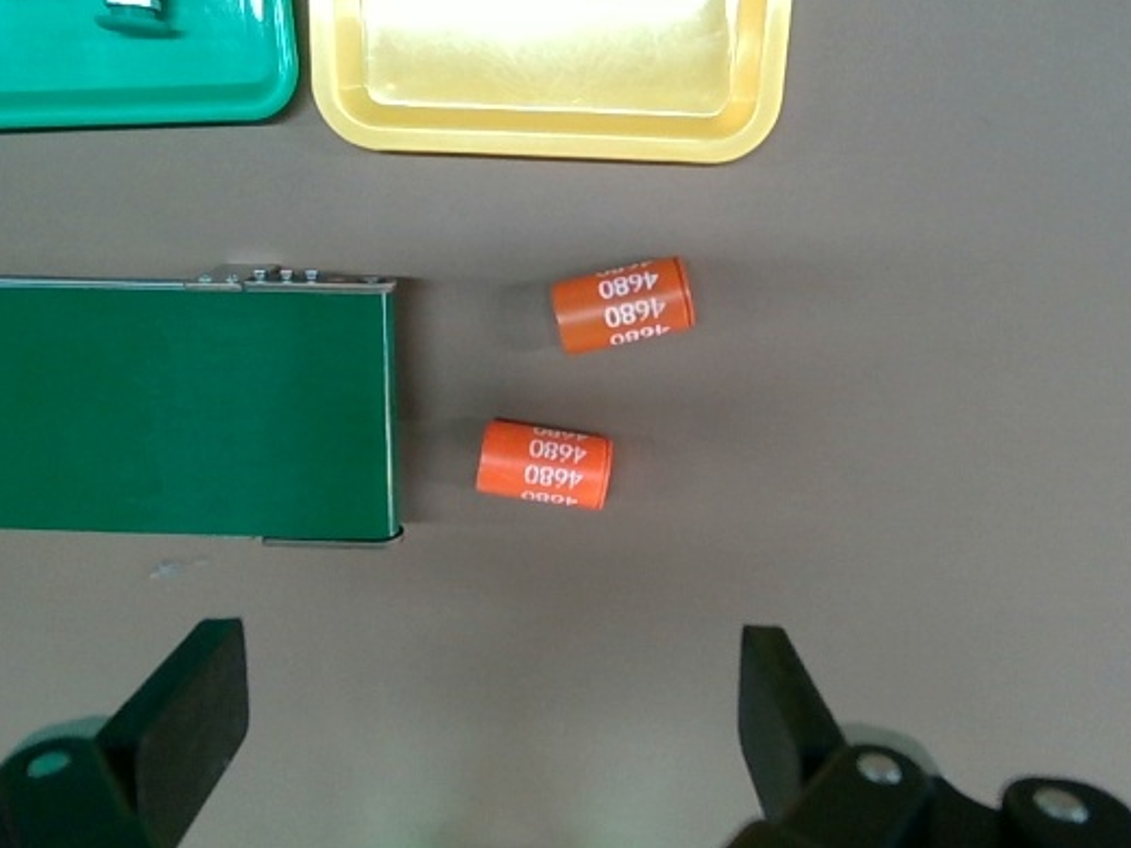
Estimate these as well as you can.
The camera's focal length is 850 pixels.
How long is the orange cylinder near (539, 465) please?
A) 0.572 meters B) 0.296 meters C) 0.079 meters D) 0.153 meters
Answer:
C) 0.079 meters
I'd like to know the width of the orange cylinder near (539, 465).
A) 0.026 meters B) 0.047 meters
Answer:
B) 0.047 meters
